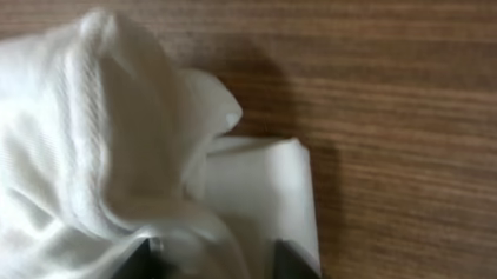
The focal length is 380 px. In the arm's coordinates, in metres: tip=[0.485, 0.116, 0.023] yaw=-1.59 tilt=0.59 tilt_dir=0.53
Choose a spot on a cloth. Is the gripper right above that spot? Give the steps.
Cloth: at (63, 164)
Where the gripper would land: (221, 256)
Offset right in the image: about -0.030 m
Offset up in the image: about 0.022 m
Image right, in the arm's axes = (cos(yaw), sin(yaw)) = (cos(-1.59), sin(-1.59)) = (-0.019, -1.000)
Image up, in the arm's axes = (-sin(yaw), cos(yaw)) = (1.000, -0.019)
Move = offset right * image right + offset up * image up = -0.030 * (-0.019, -1.000) + 0.022 * (1.000, -0.019) = (0.023, 0.030) m
Target = tip + move = (0.485, 0.116) + (0.023, 0.030) = (0.508, 0.146) m
Length of the move = sqrt(0.023^2 + 0.030^2) = 0.038 m
Lined up (within 0.02 m)? 0.038 >= 0.02, so no
